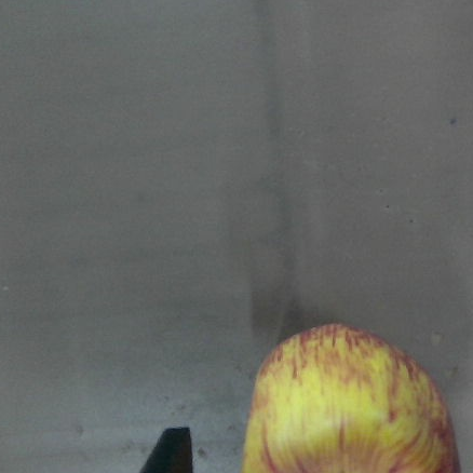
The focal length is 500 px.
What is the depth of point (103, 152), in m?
0.18
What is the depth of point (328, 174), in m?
0.18
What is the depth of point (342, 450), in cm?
12.1
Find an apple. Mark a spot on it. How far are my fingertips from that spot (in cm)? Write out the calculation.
Where the fingertips would meet: at (341, 438), depth ≈ 16.0 cm
Apple: at (349, 437), depth ≈ 12.1 cm
Ahead = object depth − fingertip depth = 12.1 − 16.0 = -3.9 cm
Right of the fingertips ≈ -0.1 cm
Down from the fingertips ≈ -1.4 cm
Distance = √(ahead² + right² + down²) = √((-3.9)² + (-0.1)² + (-1.4)²) = 4.1 cm
